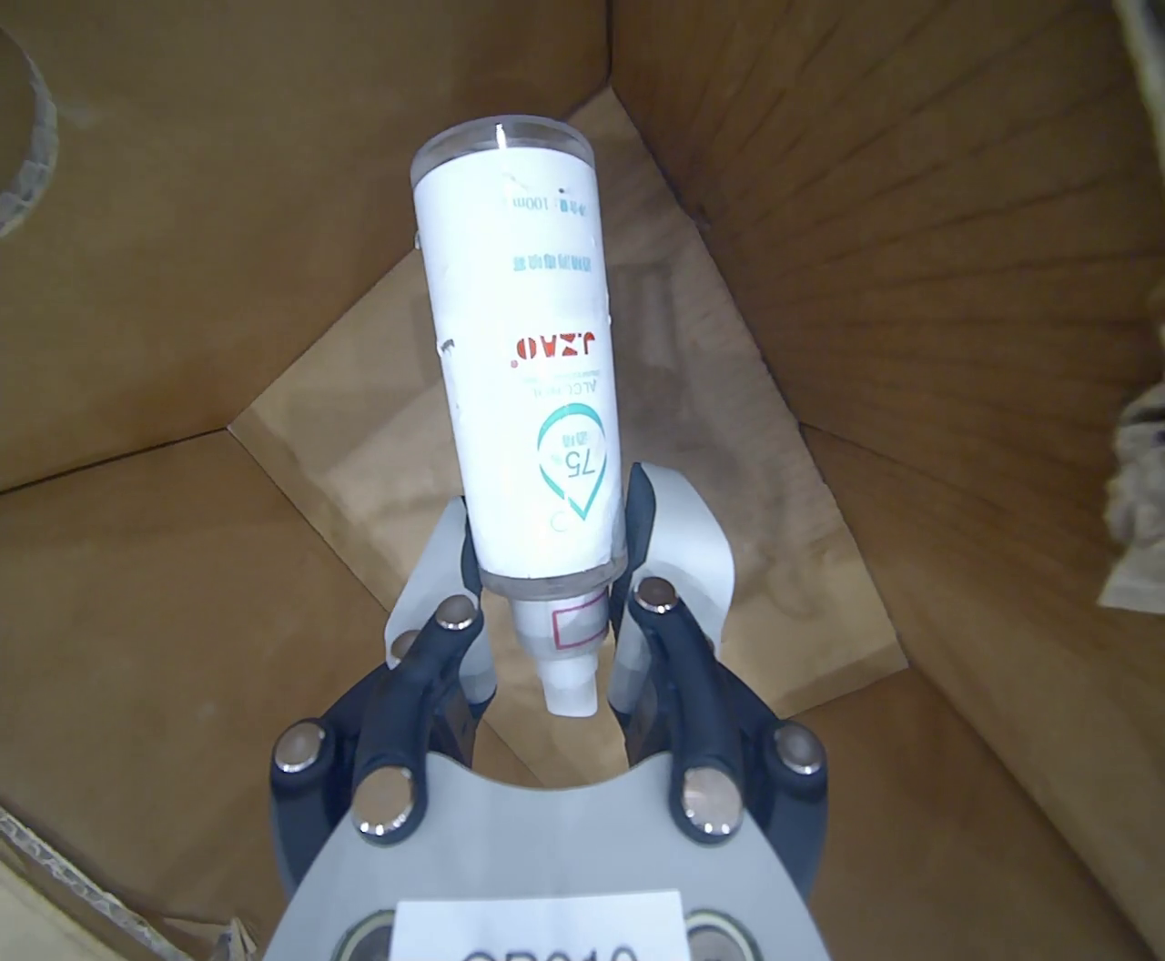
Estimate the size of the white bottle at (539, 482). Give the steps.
Physical size ≈ 14.1 cm
Edge pixels: (496, 118), (568, 715)
Apparent size = √((568 - 496)² + (715 - 118)²) = 601 px
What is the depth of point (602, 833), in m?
0.063
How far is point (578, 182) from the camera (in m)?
0.087
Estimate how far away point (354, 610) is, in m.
0.228
